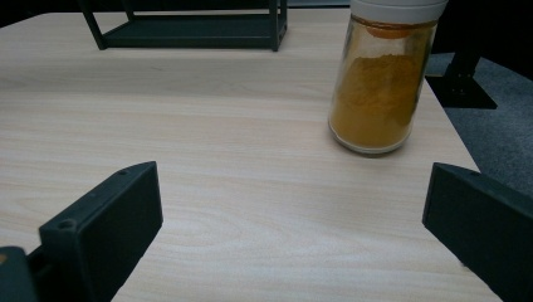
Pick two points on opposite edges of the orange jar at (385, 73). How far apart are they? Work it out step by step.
Real size ≈ 5.0 cm
Edge pixels: (341, 65), (422, 80)
Size in pixels = √((422 - 341)² + (80 - 65)²) = 82 px
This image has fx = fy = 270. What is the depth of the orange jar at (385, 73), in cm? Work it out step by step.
Distance from the camera = focal length × real size / size in pixels = 270 × 5.0 / 82 = 16.5 cm
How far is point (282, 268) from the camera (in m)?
0.139
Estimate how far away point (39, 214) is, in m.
0.173
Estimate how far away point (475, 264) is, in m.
0.072
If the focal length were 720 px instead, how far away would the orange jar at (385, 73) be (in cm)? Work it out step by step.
Distance from the camera = focal length × real size / size in pixels = 720 × 5.0 / 82 = 43.9 cm
